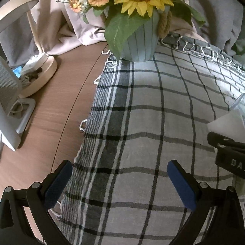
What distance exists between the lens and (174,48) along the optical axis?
0.30m

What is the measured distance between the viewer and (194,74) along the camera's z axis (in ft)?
0.80

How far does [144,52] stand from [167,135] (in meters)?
0.20

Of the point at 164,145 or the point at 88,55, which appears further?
the point at 88,55

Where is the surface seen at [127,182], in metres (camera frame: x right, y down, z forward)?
(0.008, 0.085, 0.149)

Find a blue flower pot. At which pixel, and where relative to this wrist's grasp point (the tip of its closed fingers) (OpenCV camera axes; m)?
(138, 43), offset (0.039, -0.219, 0.087)

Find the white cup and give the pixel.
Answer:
[228, 126]

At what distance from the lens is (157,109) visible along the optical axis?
19.9 cm

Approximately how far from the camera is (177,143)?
0.554 ft

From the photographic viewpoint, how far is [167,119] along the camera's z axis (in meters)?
0.19

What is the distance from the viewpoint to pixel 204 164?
0.489ft

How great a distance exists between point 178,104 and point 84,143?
18.5 centimetres

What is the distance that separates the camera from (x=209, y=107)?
19.7cm

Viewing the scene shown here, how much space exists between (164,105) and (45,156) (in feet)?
0.80

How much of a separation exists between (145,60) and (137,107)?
0.16 meters

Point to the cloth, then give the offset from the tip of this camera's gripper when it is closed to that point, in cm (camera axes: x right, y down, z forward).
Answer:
(158, 113), offset (6.7, -5.7, 6.6)

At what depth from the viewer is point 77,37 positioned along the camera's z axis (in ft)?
1.09

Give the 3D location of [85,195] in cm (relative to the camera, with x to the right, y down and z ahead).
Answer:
(-5.5, 10.9, 14.2)

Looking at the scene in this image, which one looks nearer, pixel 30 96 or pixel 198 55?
pixel 30 96

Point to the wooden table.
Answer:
(51,122)

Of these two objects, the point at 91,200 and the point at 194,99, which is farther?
the point at 194,99
